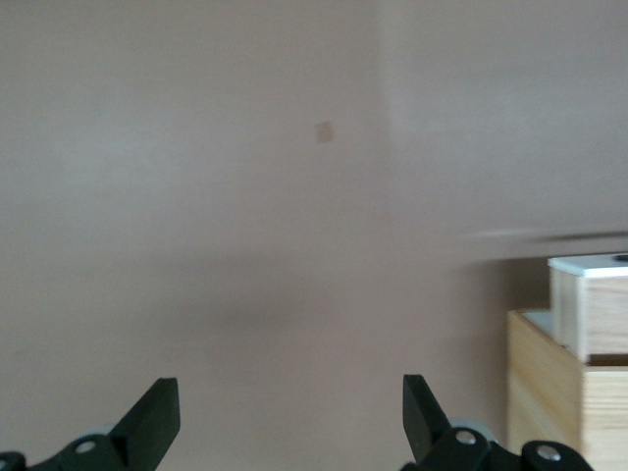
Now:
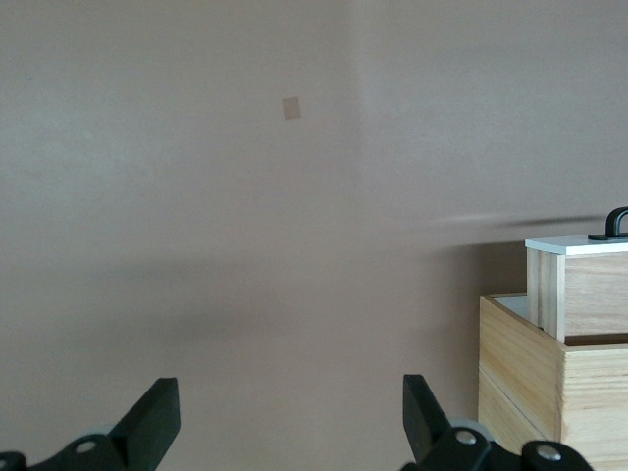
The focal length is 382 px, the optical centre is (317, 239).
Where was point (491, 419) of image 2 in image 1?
[518, 433]
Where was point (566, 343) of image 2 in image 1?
[589, 363]
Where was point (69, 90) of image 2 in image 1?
[131, 122]
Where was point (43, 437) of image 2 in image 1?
[110, 421]
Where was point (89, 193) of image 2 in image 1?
[148, 211]
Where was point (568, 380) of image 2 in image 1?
[588, 399]
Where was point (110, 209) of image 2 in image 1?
[165, 225]
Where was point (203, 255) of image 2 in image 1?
[245, 266]
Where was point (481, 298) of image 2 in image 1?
[509, 313]
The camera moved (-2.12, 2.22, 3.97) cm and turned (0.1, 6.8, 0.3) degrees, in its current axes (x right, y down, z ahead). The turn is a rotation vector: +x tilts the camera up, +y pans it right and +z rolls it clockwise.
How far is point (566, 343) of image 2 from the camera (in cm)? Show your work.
Same point in image 1: (589, 363)
Lens distortion: small
Corrected for the turn = (589, 363) rotated by (-0.1, -6.8, -0.3) degrees = (526, 354)
Disparity in x = 526 − 566 = -40 px
Pixels from centre = 526 − 317 = 209 px
Depth = (focal length × move right − pixels from centre × move ahead) / disparity = (382 × (-2.12) − 209 × 3.97) / (-40) = (-809.84 − 829.73) / (-40) = -1639.57 / (-40) = 41.0 cm
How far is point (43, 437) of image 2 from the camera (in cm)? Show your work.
Same point in image 1: (110, 421)
Lens distortion: small
Corrected for the turn = (110, 421) rotated by (-0.1, -6.8, -0.3) degrees = (48, 437)
Disparity in x = 48 − 43 = 5 px, too small to triangulate
Depth ≈ 60.4 cm
